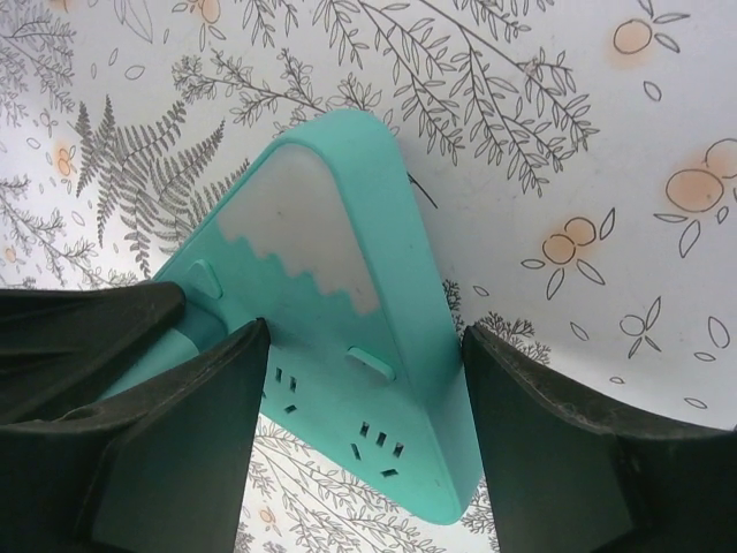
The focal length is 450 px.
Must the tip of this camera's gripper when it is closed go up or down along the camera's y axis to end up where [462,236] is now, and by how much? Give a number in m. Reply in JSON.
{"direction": "up", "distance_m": 0.032}

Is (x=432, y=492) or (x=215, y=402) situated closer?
(x=215, y=402)

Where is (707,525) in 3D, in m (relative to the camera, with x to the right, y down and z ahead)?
(0.035, 0.026, 0.047)

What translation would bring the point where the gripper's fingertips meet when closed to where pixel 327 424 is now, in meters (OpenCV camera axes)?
(-0.013, 0.033, 0.008)

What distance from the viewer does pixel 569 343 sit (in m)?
0.146

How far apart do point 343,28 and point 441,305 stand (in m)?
0.096

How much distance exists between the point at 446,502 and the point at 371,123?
0.119 meters

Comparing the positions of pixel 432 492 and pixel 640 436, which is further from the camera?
pixel 432 492

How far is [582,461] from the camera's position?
0.216 ft

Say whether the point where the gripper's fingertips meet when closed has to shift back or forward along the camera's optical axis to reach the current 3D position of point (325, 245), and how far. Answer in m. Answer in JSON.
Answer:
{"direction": "back", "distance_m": 0.031}

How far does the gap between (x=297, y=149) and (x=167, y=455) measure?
7.1 centimetres

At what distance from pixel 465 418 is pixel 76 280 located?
0.764 ft

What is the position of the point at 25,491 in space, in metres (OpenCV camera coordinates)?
(-0.037, 0.024, 0.049)

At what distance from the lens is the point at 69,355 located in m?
0.125

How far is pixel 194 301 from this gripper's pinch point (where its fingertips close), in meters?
0.063

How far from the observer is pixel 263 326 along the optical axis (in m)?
0.141

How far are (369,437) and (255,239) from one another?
2.92 inches

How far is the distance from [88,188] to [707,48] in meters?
0.256

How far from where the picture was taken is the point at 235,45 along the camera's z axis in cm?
16.7

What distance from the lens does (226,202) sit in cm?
13.0

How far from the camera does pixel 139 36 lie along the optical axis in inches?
7.28

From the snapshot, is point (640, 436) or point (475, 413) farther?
point (475, 413)

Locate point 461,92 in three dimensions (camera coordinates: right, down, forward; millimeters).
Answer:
(28, -56, 138)

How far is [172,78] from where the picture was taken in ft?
0.605

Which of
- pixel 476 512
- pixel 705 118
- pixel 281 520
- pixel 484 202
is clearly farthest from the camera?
pixel 281 520

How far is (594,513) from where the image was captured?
0.064m

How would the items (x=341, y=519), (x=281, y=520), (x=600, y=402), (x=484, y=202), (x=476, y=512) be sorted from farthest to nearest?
(x=281, y=520) > (x=341, y=519) > (x=476, y=512) > (x=484, y=202) > (x=600, y=402)
